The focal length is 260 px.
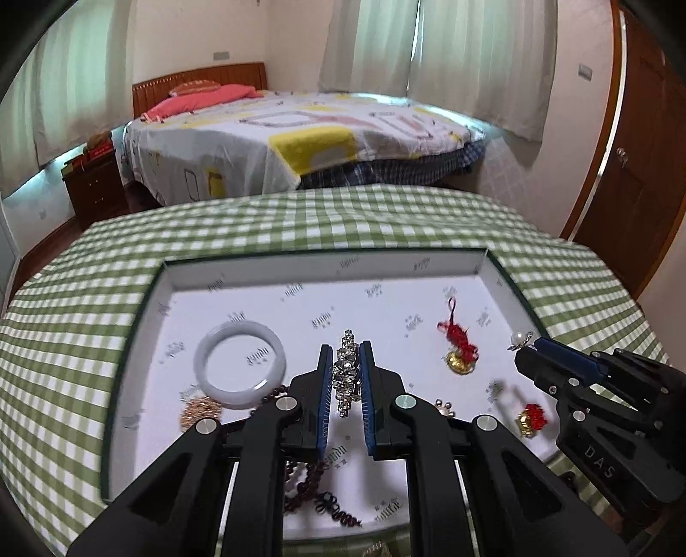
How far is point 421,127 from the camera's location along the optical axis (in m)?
0.924

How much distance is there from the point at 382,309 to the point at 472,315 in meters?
0.088

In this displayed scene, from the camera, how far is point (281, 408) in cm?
7.1

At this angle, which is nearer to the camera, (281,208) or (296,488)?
(296,488)

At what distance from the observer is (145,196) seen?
4.798ft

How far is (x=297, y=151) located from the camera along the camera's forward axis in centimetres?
43.7

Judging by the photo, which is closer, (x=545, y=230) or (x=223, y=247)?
(x=223, y=247)

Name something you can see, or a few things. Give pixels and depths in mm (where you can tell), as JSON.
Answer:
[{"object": "green-rimmed white tray", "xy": [326, 259], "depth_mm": 231}, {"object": "bed", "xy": [300, 137], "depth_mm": 438}, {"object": "rhinestone brooch", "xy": [345, 377], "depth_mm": 117}, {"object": "white jade bangle", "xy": [240, 364]}, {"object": "red tassel charm", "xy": [459, 343], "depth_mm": 193}, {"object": "wooden door", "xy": [635, 172]}]

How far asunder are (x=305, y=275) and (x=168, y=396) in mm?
156

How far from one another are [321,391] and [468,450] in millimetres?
50

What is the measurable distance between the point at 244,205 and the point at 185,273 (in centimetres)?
18.3

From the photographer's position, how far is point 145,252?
25.8 centimetres

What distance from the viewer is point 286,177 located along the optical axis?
42.2 cm

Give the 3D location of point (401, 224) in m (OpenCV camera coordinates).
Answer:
(0.068, -0.078, 0.318)

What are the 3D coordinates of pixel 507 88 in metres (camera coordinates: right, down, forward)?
(0.890, -1.097, 0.935)

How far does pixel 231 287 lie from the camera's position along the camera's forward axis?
0.228 m

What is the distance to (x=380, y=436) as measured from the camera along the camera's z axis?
64 mm
